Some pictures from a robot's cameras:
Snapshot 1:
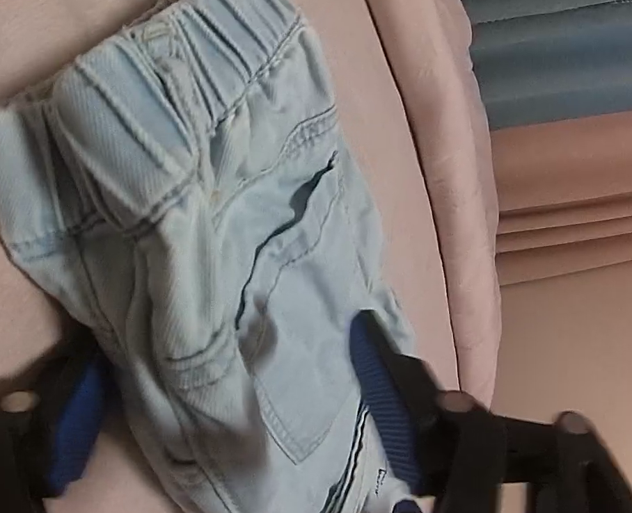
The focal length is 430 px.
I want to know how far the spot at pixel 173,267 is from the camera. approximately 0.083 m
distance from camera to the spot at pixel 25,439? approximately 0.063 m
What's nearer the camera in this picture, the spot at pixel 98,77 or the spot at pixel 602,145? the spot at pixel 98,77
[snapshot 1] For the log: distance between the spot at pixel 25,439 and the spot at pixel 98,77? approximately 0.074 m
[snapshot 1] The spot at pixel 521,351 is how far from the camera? approximately 1.482 m
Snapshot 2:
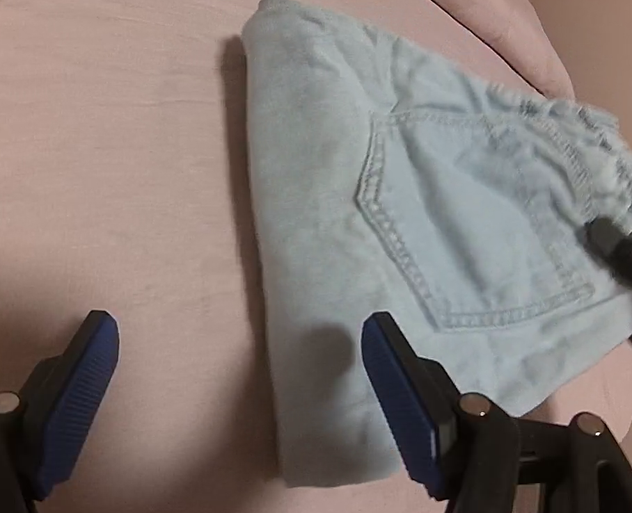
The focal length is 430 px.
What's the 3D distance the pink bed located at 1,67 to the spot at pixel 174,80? approximately 0.082 m
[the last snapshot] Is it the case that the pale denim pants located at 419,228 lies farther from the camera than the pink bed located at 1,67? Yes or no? yes
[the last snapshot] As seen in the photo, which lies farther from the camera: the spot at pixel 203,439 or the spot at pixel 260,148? the spot at pixel 260,148
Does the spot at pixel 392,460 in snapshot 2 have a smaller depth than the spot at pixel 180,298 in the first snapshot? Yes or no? no
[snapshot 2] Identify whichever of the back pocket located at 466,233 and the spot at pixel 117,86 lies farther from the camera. the back pocket located at 466,233
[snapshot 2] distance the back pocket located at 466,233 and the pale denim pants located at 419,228 approximately 0.028 m
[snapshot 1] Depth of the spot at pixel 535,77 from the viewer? approximately 1.146 m
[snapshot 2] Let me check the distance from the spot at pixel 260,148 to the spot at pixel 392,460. approximately 0.131 m
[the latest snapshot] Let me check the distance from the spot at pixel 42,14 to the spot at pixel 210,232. approximately 0.130 m
